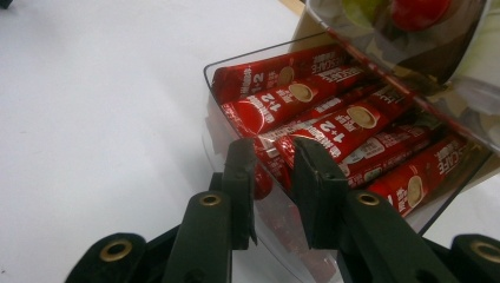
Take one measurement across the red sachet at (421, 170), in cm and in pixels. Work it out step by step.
Real size ≈ 1.8 cm
Endpoints: (411, 159), (436, 187)
Apparent size = sqrt((436 - 411)^2 + (187 - 159)^2) = 38 px
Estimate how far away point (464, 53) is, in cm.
9.6
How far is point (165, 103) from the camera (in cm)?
21.8
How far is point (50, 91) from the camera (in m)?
0.201
